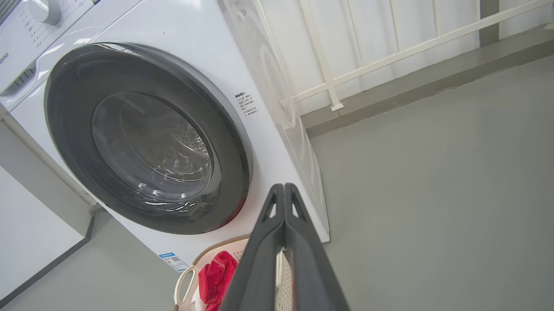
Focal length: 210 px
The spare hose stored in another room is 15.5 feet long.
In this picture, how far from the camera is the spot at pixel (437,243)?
46.9 cm.
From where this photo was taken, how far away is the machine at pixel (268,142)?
45.2 cm.
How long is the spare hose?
The spare hose is 15.5 feet long.
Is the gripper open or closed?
The gripper is closed.
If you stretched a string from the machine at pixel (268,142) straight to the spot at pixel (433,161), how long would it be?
56.5 cm.
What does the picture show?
A gripper is in front of a household appliance with a round door, with a light basket holding something red below it on a grey floor.
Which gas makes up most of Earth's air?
Nitrogen
